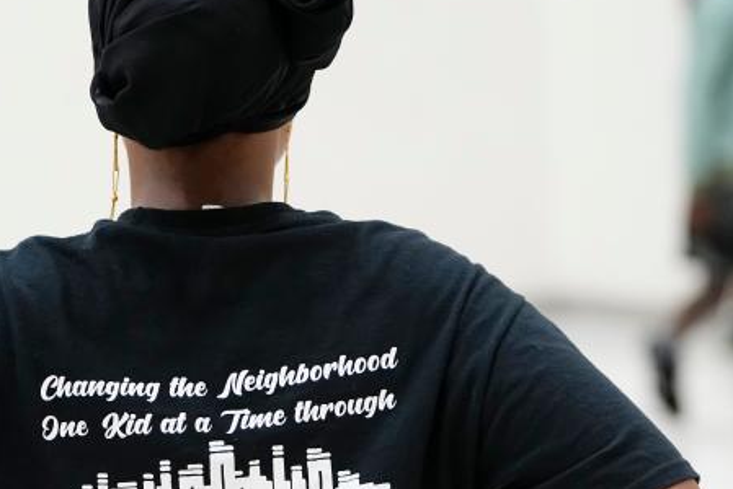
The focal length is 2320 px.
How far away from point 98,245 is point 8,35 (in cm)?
816

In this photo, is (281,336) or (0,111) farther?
(0,111)

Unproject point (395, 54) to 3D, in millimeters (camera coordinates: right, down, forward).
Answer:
(138, -900, 11016)

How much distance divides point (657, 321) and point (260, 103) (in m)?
9.26

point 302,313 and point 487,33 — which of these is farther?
point 487,33

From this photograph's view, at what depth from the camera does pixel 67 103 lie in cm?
994

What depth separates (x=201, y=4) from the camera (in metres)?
1.74

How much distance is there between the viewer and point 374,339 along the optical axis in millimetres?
1776

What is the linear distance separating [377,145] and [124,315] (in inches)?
363

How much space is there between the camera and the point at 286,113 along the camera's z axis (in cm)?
186

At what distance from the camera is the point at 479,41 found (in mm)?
11276

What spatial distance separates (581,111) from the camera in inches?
451

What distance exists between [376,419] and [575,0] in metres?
9.78

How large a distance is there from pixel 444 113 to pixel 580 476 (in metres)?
9.47

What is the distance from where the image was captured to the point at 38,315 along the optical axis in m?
1.78

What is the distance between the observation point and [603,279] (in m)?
11.4

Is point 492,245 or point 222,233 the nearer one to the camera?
point 222,233

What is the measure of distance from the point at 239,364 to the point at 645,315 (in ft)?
31.2

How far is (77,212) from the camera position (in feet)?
32.8

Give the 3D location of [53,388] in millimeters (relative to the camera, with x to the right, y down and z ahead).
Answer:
(-241, 111, 1772)

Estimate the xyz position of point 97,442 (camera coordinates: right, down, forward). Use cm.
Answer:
(-21, 15, 177)
